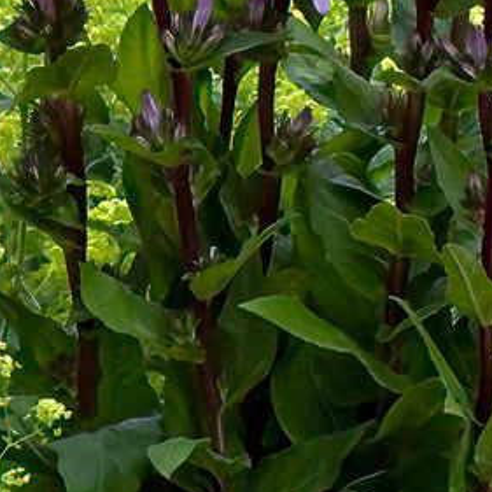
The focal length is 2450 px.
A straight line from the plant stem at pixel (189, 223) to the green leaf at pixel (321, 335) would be 64 millimetres long.
